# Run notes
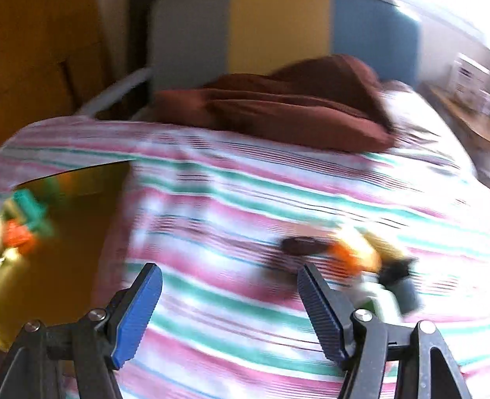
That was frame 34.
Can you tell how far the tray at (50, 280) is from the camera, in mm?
226
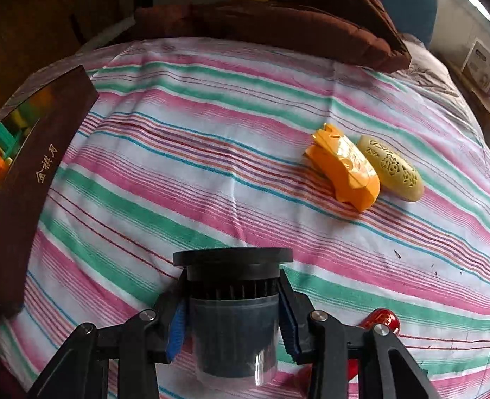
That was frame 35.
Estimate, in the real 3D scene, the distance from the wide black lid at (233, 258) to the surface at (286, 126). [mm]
141
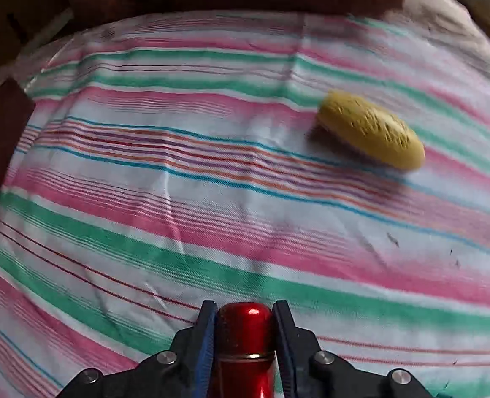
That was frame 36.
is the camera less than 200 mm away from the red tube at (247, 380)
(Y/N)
Y
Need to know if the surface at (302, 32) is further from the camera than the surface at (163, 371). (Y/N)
Y
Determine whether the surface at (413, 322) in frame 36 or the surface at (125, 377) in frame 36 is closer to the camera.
surface at (125, 377) in frame 36
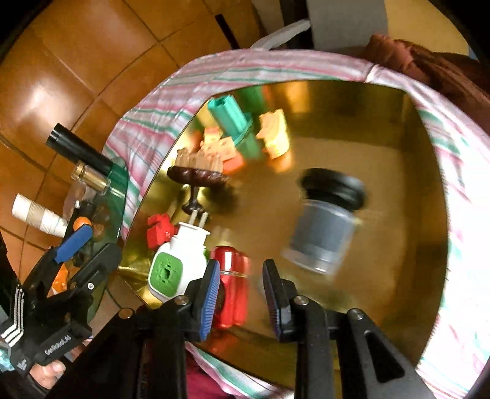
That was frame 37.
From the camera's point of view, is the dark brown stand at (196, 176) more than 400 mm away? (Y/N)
N
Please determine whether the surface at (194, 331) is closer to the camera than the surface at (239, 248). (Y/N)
Y
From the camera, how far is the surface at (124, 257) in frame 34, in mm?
240
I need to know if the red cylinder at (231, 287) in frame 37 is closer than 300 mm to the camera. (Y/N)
Y
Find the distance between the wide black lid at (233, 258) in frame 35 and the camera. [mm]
80
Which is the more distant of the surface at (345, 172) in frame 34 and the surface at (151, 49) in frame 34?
surface at (151, 49) in frame 34
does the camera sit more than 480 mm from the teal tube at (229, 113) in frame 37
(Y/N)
N
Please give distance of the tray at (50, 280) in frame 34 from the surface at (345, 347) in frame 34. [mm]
335
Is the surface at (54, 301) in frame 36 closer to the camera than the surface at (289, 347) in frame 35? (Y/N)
N
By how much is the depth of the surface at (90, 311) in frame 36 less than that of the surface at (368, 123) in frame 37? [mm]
54
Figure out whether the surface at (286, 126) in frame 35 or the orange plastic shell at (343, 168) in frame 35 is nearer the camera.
orange plastic shell at (343, 168) in frame 35
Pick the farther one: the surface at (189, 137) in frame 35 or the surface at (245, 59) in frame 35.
surface at (245, 59) in frame 35
